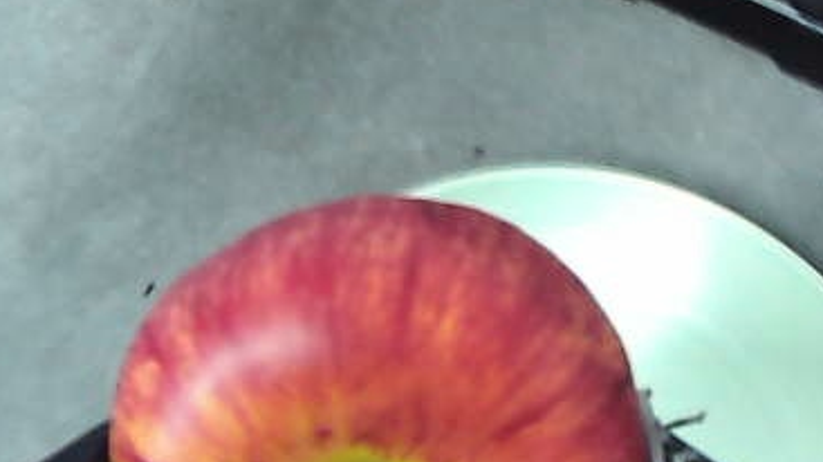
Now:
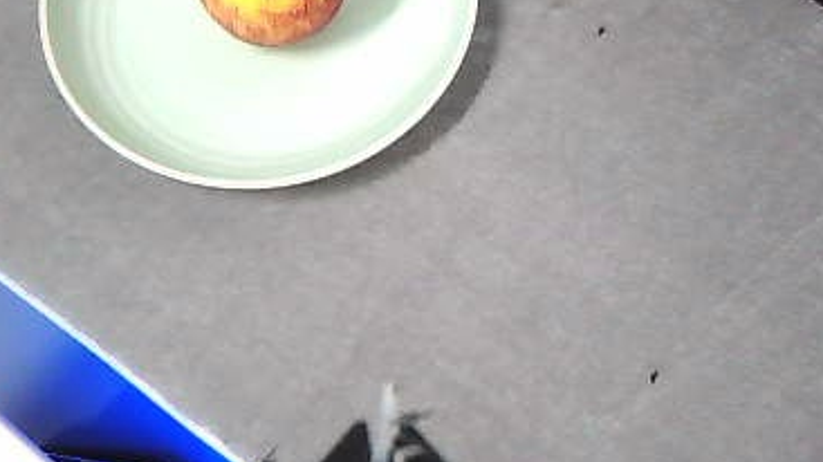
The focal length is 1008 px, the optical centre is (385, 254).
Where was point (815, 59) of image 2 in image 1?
out of view
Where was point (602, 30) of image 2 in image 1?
out of view
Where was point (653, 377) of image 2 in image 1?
out of view
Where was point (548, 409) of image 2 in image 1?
out of view
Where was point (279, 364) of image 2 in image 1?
out of view
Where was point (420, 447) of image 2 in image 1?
on the gripper
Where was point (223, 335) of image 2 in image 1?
out of view
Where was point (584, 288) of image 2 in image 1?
out of view
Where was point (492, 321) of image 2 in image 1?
out of view
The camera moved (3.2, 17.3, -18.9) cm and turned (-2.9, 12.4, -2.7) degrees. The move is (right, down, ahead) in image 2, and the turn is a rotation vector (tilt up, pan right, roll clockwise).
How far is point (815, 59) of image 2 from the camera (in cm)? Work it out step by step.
In image 1: out of view, so can't triangulate
Depth by eye ~ 46.1 cm
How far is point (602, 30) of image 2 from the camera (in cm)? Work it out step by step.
In image 1: out of view, so can't triangulate
Depth by eye ~ 47.4 cm
